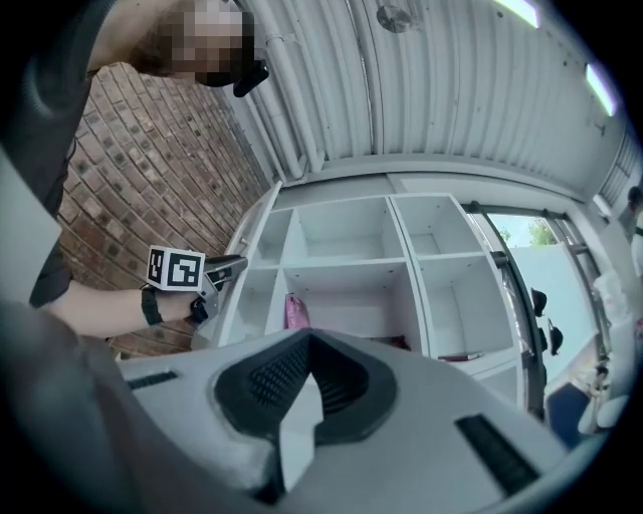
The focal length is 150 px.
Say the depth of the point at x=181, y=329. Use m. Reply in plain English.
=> The point at x=181, y=329 has a depth from the camera of 0.437 m.
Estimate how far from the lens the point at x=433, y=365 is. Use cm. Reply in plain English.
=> Along the camera's viewing axis, the point at x=433, y=365 is 5.2 cm out.
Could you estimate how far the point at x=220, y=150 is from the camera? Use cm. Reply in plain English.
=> The point at x=220, y=150 is at a depth of 67.0 cm.
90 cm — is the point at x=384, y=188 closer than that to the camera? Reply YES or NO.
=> NO
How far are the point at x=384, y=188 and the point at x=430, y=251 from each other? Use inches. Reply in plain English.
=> The actual distance between the point at x=384, y=188 and the point at x=430, y=251 is close to 29.3 in.
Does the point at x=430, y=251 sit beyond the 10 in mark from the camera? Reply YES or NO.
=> YES
